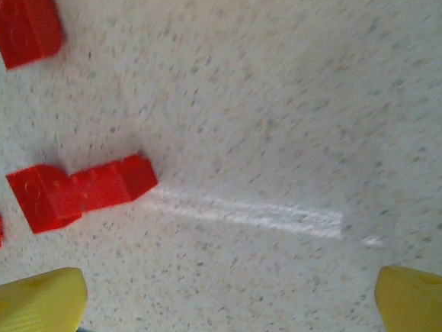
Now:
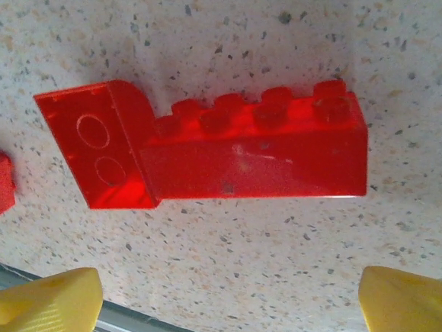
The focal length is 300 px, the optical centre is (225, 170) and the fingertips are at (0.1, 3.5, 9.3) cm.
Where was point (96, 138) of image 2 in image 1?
[34, 194]
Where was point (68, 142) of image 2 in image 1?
[21, 197]
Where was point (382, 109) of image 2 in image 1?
[163, 165]
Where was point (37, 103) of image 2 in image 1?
[7, 179]
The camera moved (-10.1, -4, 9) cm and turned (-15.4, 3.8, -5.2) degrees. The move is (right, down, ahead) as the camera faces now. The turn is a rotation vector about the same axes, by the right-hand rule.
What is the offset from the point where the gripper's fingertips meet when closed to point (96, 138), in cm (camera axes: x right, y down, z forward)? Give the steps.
Match in image 1: (34, 194)
Lens distortion: small
With the camera's turn undone = (34, 194) rotated by (15.4, -3.8, 5.2) degrees = (2, 92)
Disparity in x = 2 − 96 = -94 px
Pixels from centre = 2 − 225 = -223 px
Depth = (focal length × move right − pixels from centre × move ahead) ÷ disparity = (300 × (-10.1) − (-223) × 9) ÷ (-94) = (-3030 − (-2007)) ÷ (-94) = -1023 ÷ (-94) = 10.9 cm
Right of the camera = (x − centre x) × depth ÷ focal length = (96 − 225) × 10.9 ÷ 300 = -4.7 cm
Down from the camera = (y − centre y) × depth ÷ focal length = (138 − 170) × 10.9 ÷ 300 = -1.2 cm
Offset = (right, down, depth) − fingertips = (-4.7, -1.2, 10.9) − (0.1, 3.5, 9.3) = (-4.8, -4.7, 1.6) cm
If I closed now, would that point be between the fingertips? no
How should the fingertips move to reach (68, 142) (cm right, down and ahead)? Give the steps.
Match in image 1: (21, 197)
Lens distortion: small
With the camera's turn undone = (21, 197) rotated by (15.4, -3.8, 5.2) degrees = (-12, 94)
Disparity in x = -12 − 68 = -80 px
Pixels from centre = -12 − 225 = -237 px
Depth = (focal length × move right − pixels from centre × move ahead) ÷ disparity = (300 × (-10.1) − (-237) × 9) ÷ (-80) = (-3030 − (-2133)) ÷ (-80) = -897 ÷ (-80) = 11.2 cm
Right of the camera = (x − centre x) × depth ÷ focal length = (68 − 225) × 11.2 ÷ 300 = -5.9 cm
Down from the camera = (y − centre y) × depth ÷ focal length = (142 − 170) × 11.2 ÷ 300 = -1.0 cm
Offset = (right, down, depth) − fingertips = (-5.9, -1.0, 11.2) − (0.1, 3.5, 9.3) = (-6.0, -4.5, 1.9) cm
If I closed now, would that point be between the fingertips? no
